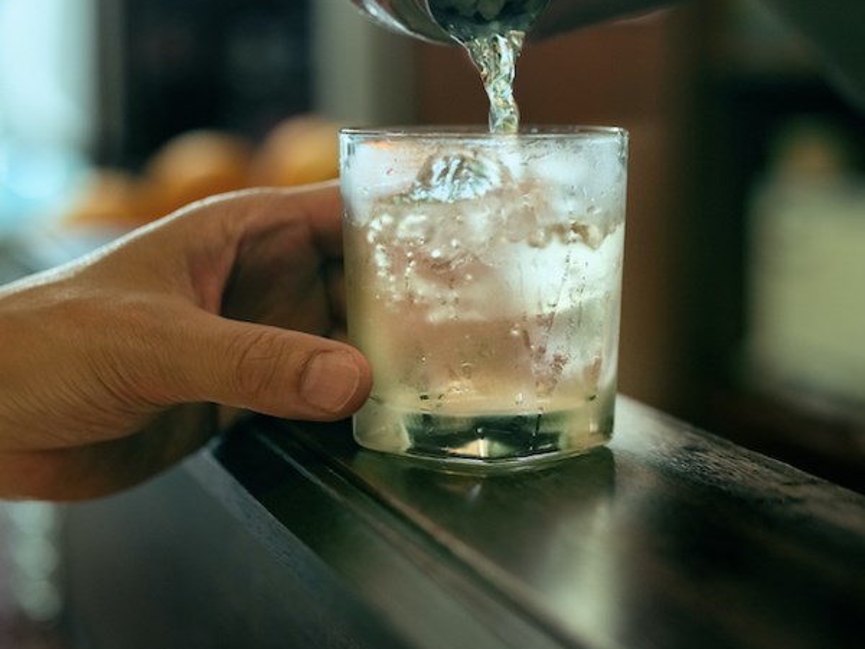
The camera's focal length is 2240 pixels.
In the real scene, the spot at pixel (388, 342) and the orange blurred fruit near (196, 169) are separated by 0.792 m, point to point.
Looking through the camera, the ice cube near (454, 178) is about 0.606 m away.
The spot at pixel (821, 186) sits 1.749 m from the camera.
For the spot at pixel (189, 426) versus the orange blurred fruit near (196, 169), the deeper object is the orange blurred fruit near (196, 169).
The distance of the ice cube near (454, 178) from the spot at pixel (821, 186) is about 1.155 m.
